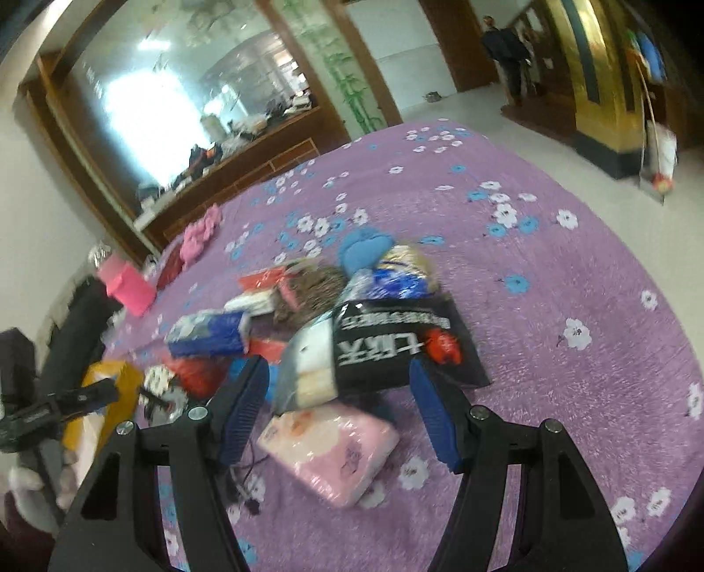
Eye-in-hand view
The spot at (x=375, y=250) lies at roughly 20 centimeters from the camera.
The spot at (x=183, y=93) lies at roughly 90 centimeters from the camera.
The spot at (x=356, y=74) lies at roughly 88 centimeters from the camera.
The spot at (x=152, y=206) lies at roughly 109 centimeters from the camera.
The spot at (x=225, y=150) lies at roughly 96 centimeters from the camera.
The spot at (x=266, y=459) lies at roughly 16 centimeters from the camera.
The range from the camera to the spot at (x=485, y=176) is 26 centimeters.
